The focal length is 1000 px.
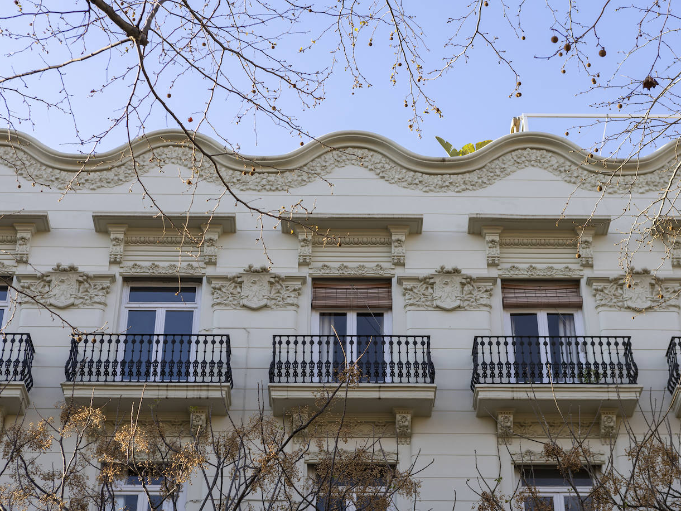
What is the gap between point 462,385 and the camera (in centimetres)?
1449

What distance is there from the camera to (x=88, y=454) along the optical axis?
44.6 ft

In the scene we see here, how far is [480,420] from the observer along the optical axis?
14.2 m

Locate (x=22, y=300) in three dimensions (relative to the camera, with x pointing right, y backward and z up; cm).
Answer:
(-476, -1497, -67)

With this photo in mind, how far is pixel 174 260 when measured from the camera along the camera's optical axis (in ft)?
51.6

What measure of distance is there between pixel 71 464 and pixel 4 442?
1.94m

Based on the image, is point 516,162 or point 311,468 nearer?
point 311,468

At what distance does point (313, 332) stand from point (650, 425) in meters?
5.07

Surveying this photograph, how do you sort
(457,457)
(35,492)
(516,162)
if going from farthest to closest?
1. (516,162)
2. (457,457)
3. (35,492)

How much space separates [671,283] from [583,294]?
1.40 meters

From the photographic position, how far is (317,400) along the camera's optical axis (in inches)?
482

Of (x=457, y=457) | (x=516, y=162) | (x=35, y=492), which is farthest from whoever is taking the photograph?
(x=516, y=162)

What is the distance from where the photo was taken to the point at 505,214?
15749 millimetres

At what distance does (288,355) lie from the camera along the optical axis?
14.4m

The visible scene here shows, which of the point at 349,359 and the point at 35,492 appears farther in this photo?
the point at 349,359

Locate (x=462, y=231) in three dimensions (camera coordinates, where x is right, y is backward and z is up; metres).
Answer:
(1.95, -15.97, 0.38)

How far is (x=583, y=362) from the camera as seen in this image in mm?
14722

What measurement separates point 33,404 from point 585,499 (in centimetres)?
765

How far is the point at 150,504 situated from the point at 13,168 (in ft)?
26.0

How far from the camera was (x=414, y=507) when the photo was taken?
486 inches

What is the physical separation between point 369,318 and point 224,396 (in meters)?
2.89

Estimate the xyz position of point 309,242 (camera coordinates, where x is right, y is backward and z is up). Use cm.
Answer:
(-49, -1578, 20)

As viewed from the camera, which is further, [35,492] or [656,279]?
[656,279]
